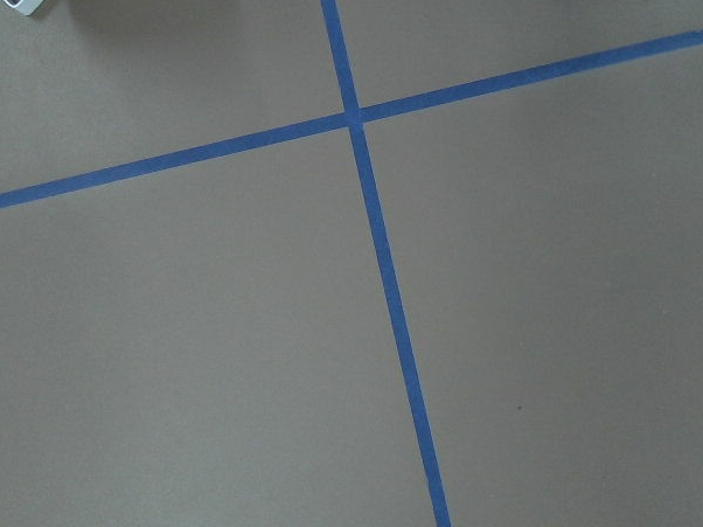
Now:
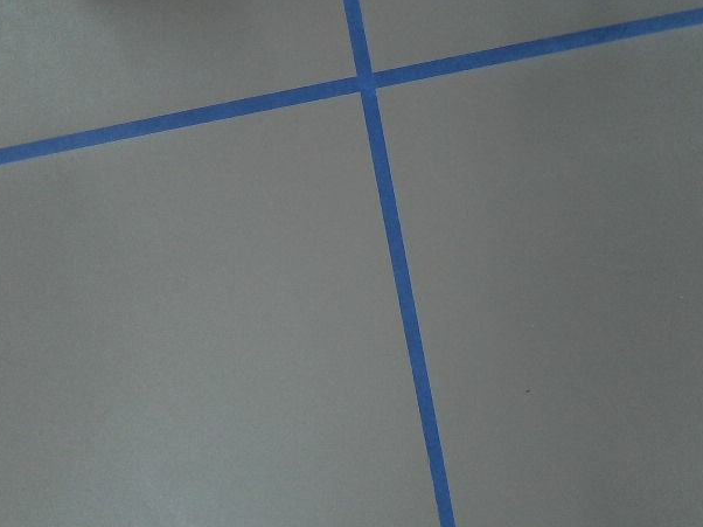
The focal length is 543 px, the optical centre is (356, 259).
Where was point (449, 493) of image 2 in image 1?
[447, 511]
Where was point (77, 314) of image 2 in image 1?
[85, 346]
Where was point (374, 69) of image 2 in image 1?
[361, 105]
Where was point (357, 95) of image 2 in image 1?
[346, 129]
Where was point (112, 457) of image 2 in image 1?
[120, 483]
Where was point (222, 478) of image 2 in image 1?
[226, 501]
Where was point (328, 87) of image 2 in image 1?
[318, 123]
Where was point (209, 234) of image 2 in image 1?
[209, 265]
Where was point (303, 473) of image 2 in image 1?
[304, 495]
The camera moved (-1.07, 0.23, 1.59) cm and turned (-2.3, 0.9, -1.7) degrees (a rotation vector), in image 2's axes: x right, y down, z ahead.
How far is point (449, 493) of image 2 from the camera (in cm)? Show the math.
Match in image 1: (447, 511)
Lens distortion: small
Without the rotation = (447, 511) rotated by (2.3, -0.9, 1.7) degrees = (430, 487)
Parallax in x = 430 − 449 = -19 px
Pixels from centre = 430 − 356 = 74 px
Depth = (focal length × move right − pixels from centre × move ahead) ÷ parallax = (543 × (-1.07) − 74 × 1.59) ÷ (-19) = (-581.01 − 117.66) ÷ (-19) = -698.67 ÷ (-19) = 36.8 cm
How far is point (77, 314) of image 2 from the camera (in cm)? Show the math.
Match in image 1: (85, 346)
Lens distortion: small
Without the rotation = (85, 346) rotated by (2.3, -0.9, 1.7) degrees = (74, 316)
Parallax in x = 74 − 77 = -3 px, too small to triangulate
Depth by eye ≈ 36.3 cm
